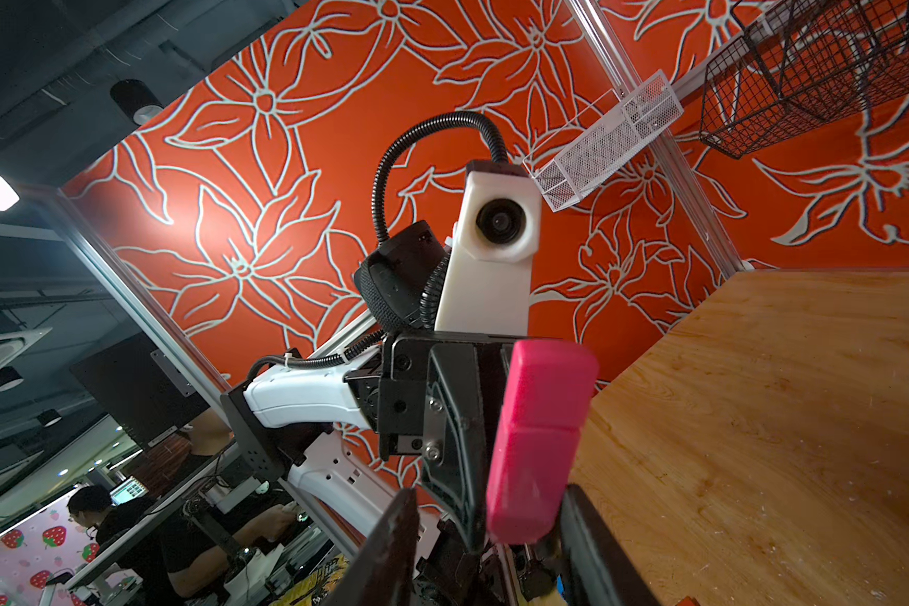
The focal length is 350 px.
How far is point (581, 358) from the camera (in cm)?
8.0
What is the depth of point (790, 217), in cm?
64.3
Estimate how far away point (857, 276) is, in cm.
55.3
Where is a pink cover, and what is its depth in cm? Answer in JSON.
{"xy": [554, 368], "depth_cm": 8.0}
